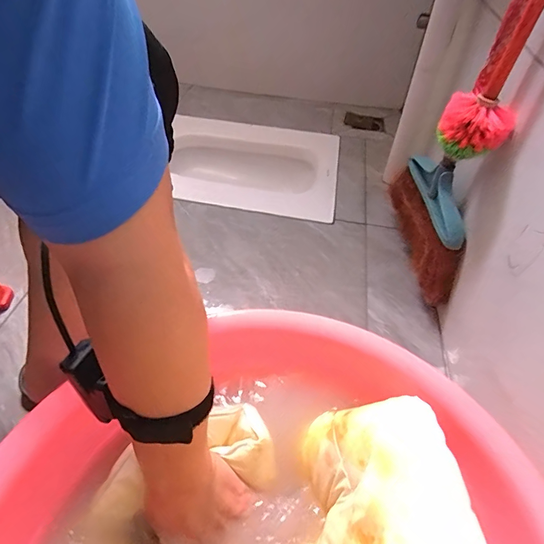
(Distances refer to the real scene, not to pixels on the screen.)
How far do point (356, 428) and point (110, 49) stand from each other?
13.62 inches

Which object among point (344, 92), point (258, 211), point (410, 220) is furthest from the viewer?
point (344, 92)

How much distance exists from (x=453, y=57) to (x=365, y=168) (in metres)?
0.328

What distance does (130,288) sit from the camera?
208 millimetres

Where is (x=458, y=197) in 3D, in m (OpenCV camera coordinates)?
(0.320, -0.128, 0.664)

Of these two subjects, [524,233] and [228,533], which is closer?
[228,533]

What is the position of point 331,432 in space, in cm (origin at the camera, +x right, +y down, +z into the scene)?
(5.9, 16.0, 38.6)

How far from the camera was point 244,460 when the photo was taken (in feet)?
1.262

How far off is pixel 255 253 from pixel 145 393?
55.3 cm

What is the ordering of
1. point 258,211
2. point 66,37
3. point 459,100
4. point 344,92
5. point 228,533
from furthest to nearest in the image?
point 344,92 → point 258,211 → point 459,100 → point 228,533 → point 66,37

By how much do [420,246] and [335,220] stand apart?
0.229m

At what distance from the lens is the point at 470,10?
73.9 cm

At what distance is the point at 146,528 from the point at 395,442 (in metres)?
0.263

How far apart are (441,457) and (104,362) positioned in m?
0.266

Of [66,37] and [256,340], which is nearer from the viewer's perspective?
[66,37]

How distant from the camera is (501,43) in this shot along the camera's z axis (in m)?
0.512

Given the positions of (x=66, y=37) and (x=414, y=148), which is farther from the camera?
(x=414, y=148)

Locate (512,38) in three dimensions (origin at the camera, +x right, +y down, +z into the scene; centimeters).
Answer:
(30.0, -29.1, 48.3)

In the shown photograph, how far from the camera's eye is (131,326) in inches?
8.65

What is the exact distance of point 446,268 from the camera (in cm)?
64.2

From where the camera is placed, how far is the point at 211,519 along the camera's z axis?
366 millimetres

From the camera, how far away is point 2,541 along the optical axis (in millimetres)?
317

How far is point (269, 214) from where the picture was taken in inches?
35.06
